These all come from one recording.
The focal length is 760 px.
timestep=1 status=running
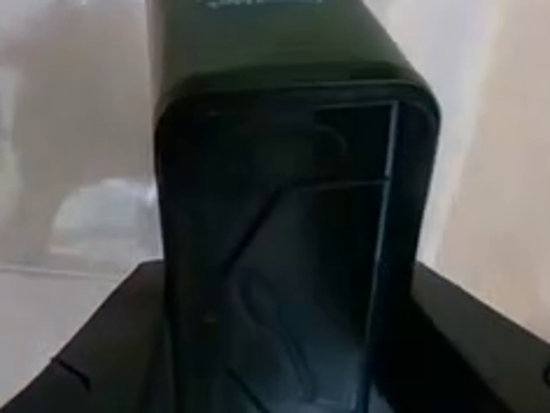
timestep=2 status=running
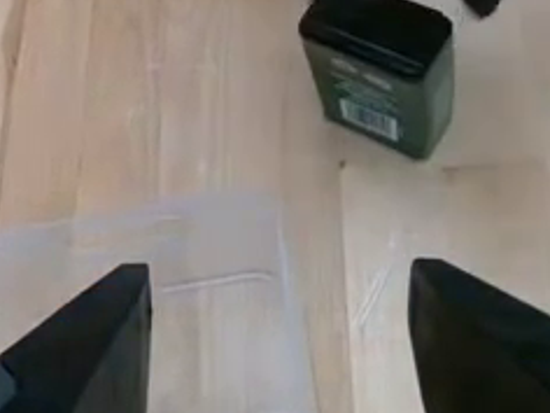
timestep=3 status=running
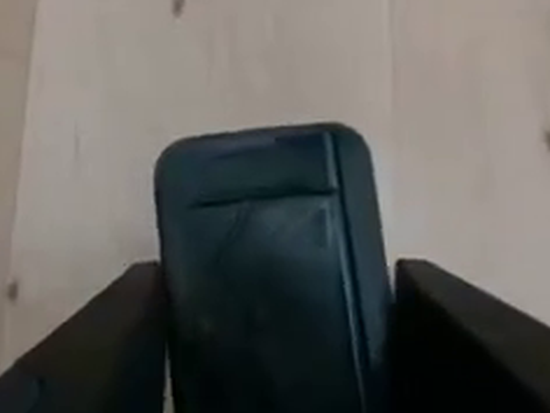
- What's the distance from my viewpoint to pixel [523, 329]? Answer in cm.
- roughly 8.5 centimeters
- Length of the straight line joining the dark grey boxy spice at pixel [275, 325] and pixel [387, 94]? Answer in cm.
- roughly 10.8 centimeters
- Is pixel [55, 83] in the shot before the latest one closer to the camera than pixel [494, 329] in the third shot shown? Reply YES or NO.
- NO
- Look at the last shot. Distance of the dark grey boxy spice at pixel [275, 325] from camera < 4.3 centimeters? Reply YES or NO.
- NO
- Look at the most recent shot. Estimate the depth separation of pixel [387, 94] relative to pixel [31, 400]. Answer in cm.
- roughly 13.0 centimeters
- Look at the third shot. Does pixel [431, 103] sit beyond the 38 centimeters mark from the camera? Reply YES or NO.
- NO
